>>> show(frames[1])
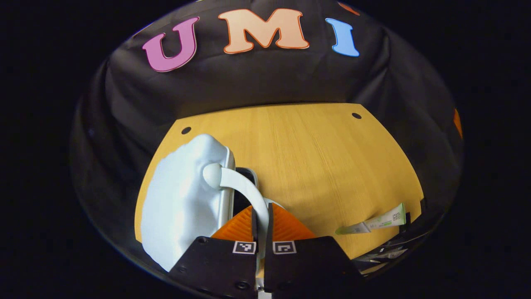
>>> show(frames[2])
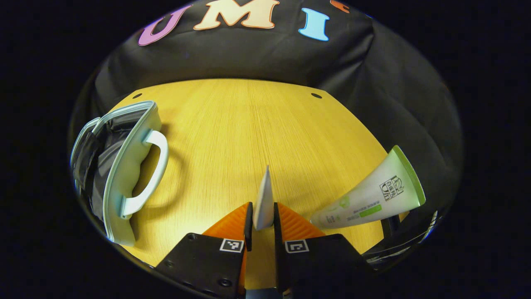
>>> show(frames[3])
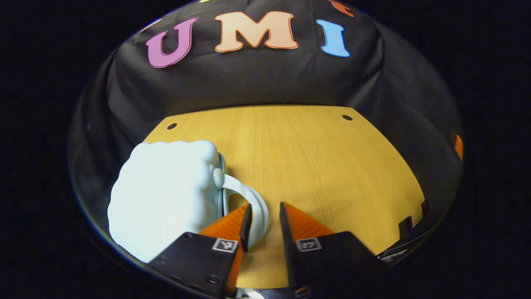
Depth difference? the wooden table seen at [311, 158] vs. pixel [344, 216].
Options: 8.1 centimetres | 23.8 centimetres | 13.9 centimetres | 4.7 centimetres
13.9 centimetres
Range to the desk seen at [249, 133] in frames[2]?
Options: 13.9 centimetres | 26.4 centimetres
26.4 centimetres
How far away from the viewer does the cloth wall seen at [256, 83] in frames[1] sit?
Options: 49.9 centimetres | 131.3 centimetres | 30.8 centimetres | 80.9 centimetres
49.9 centimetres
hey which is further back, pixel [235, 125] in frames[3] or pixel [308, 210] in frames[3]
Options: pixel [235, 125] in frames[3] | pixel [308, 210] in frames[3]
pixel [235, 125] in frames[3]
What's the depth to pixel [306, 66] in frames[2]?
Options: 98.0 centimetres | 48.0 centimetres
48.0 centimetres
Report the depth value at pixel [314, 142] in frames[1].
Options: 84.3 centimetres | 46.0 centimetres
46.0 centimetres
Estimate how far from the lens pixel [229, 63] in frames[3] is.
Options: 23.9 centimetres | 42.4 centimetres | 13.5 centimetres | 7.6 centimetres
42.4 centimetres
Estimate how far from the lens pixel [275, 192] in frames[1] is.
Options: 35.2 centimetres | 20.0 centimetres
35.2 centimetres
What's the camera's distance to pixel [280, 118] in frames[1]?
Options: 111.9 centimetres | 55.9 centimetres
55.9 centimetres
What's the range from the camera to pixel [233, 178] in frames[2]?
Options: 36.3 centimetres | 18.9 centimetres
18.9 centimetres
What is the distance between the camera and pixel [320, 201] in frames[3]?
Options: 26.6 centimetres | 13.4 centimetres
26.6 centimetres
